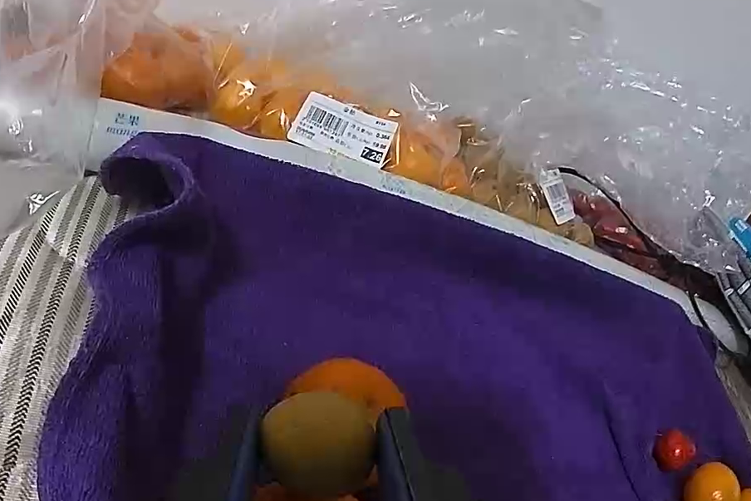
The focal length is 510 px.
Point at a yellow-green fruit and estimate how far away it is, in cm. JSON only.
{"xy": [317, 440], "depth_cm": 11.1}
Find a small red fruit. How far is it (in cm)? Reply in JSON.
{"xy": [673, 448], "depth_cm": 20.9}
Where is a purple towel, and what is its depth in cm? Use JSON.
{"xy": [543, 373], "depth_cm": 23.3}
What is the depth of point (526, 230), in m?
0.266
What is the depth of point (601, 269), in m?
0.270
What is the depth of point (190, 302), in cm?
17.3
